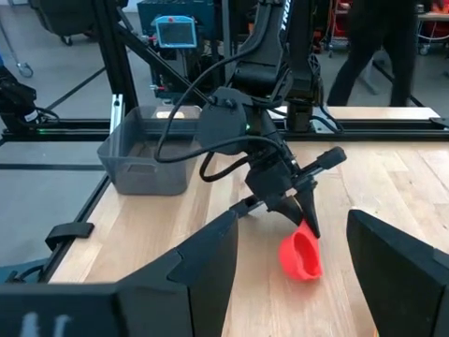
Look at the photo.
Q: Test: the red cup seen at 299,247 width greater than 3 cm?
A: Yes.
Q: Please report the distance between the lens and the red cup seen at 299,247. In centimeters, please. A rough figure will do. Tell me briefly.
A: The range from the camera to the red cup seen at 299,247 is 39 cm.
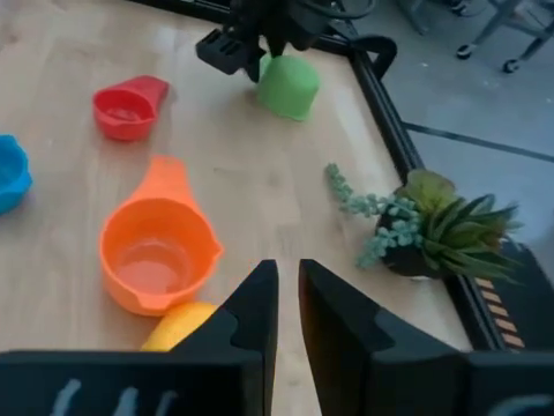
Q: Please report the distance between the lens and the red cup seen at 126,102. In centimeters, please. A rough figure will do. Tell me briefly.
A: The range from the camera to the red cup seen at 126,102 is 38 cm.
